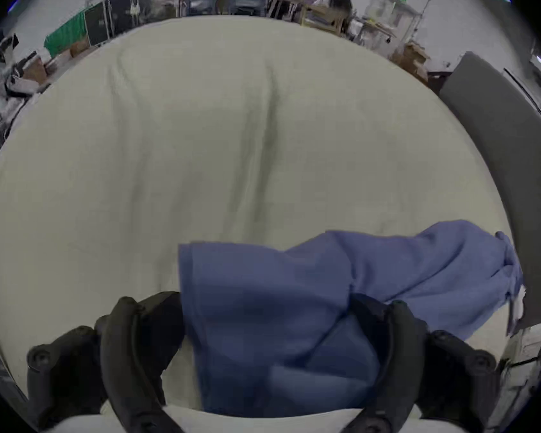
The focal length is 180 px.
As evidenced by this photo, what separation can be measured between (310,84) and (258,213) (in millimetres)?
216

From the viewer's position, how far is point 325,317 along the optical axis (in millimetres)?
123

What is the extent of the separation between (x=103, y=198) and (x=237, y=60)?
27.2 cm

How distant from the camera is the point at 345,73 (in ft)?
0.861

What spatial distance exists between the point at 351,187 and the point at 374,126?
13.0 cm

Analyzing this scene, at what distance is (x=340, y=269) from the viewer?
0.444 feet

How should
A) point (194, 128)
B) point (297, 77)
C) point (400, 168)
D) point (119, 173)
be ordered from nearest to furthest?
1. point (119, 173)
2. point (194, 128)
3. point (400, 168)
4. point (297, 77)

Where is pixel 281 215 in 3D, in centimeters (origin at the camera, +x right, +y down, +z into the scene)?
(0.7, -0.1, 12.2)

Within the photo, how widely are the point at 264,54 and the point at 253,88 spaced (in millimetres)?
152

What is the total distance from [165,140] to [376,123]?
25.6cm

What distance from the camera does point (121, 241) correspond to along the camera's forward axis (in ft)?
0.325

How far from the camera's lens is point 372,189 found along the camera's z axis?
0.484ft

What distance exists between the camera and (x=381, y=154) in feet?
0.570

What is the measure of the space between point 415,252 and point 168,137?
26.3 centimetres

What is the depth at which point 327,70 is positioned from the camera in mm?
251

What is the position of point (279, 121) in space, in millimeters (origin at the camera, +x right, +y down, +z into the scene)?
(9, -91, 161)

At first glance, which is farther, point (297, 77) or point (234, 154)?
point (297, 77)

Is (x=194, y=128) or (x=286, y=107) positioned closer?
(x=194, y=128)

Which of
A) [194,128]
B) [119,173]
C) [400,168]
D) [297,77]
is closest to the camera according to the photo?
[119,173]

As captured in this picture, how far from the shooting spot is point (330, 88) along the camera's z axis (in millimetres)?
219

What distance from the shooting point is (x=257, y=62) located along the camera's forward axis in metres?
0.222

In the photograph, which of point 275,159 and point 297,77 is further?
point 297,77

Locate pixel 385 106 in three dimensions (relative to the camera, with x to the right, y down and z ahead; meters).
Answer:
(0.202, -0.189, 0.240)
